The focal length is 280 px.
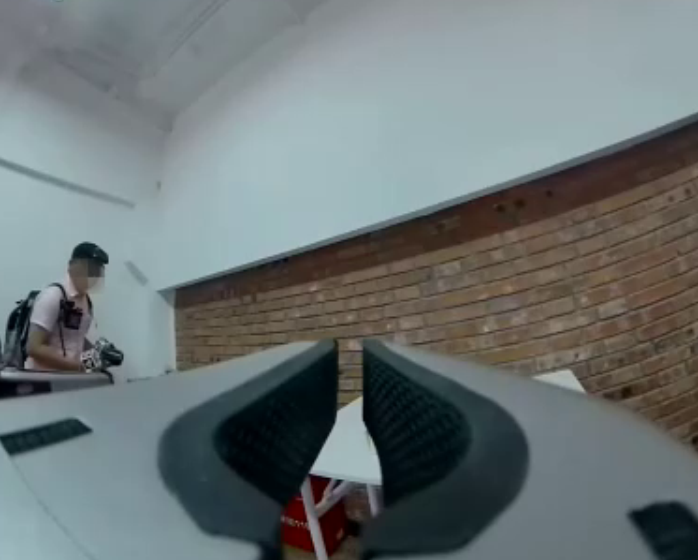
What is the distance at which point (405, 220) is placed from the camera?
3.581 ft

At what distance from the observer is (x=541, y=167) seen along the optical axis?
2.580ft

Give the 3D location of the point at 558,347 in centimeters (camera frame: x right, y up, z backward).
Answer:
(71.3, -26.7, -87.3)

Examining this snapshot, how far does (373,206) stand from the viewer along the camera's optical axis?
1.109m

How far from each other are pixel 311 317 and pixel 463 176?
94.1cm

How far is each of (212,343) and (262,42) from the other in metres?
2.247

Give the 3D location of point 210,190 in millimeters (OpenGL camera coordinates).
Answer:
(-950, 574, -1737)

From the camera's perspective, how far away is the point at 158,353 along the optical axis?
1.977 meters

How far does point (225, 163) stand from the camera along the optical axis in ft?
5.509

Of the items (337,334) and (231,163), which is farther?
(231,163)

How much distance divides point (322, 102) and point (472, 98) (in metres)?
0.785

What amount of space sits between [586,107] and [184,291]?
261.0 cm

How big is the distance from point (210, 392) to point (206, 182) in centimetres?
207.2

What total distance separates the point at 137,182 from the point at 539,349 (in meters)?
2.957

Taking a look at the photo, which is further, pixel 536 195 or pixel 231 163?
pixel 231 163

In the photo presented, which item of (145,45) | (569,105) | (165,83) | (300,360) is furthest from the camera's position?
(165,83)

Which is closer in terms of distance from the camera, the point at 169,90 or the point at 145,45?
the point at 145,45

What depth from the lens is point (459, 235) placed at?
106.6cm

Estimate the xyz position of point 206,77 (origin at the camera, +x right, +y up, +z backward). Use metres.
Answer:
(-1.264, 1.672, -1.864)

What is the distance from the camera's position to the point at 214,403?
0.236 ft

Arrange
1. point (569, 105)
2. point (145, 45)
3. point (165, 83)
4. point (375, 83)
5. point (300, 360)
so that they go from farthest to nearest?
1. point (165, 83)
2. point (145, 45)
3. point (375, 83)
4. point (569, 105)
5. point (300, 360)

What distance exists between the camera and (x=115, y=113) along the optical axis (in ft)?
6.106

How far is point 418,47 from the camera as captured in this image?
3.331 ft
